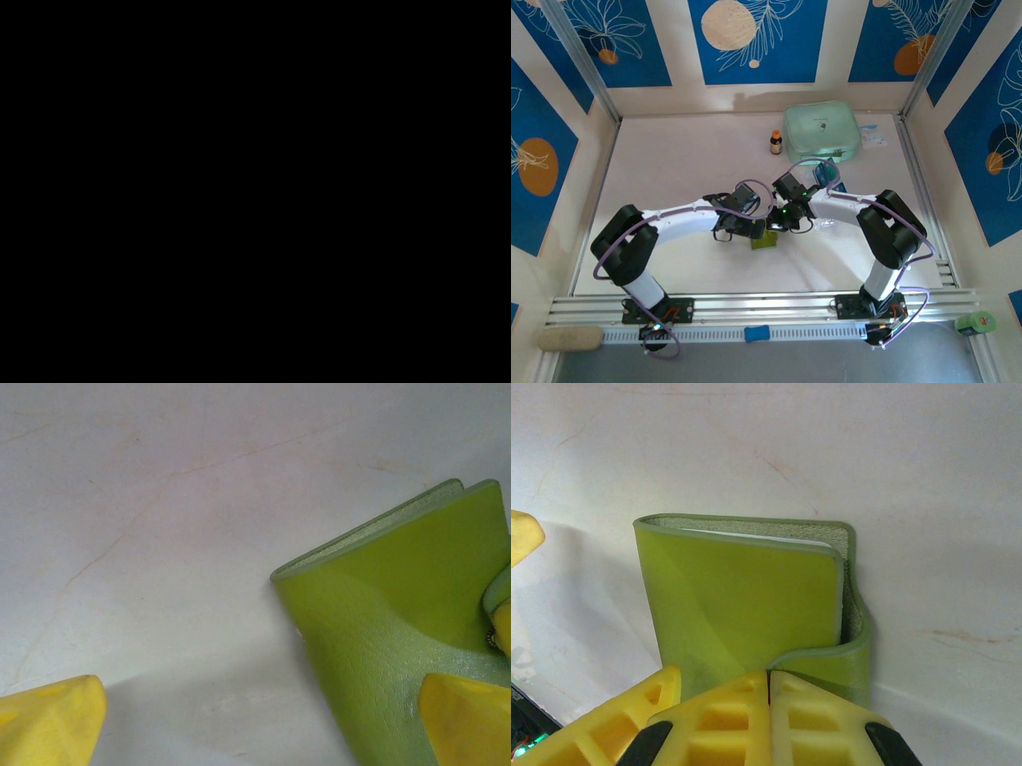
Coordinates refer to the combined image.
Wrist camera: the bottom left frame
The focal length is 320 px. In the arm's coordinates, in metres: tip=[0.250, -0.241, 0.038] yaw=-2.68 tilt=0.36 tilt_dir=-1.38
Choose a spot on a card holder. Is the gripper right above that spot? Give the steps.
Card holder: at (383, 638)
Spot straight below the gripper: (254, 663)
Offset right in the picture ≈ 0.042 m
Offset up in the picture ≈ 0.011 m
Picture right, in the arm's axes = (cos(yaw), sin(yaw)) = (cos(-2.68), sin(-2.68)) = (-0.895, -0.445)
Picture up, in the arm's axes = (-sin(yaw), cos(yaw)) = (0.445, -0.895)
Move = offset right * picture right + offset up * picture up = 0.042 * (-0.895, -0.445) + 0.011 * (0.445, -0.895) = (-0.033, -0.029) m
New position = tip + move = (0.250, -0.241) + (-0.033, -0.029) = (0.217, -0.270) m
Distance to move = sqrt((-0.033)^2 + (-0.029)^2) = 0.044 m
Lined up (within 0.02 m)? 0.044 >= 0.02, so no
